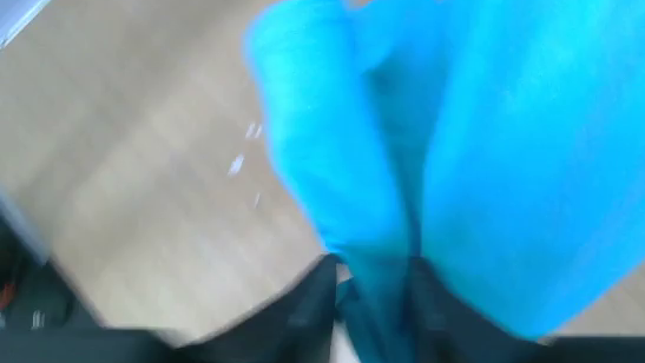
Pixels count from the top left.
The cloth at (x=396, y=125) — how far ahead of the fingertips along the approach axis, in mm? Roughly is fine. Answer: 45 millimetres ahead.
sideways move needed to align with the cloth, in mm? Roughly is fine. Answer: 9 millimetres right.
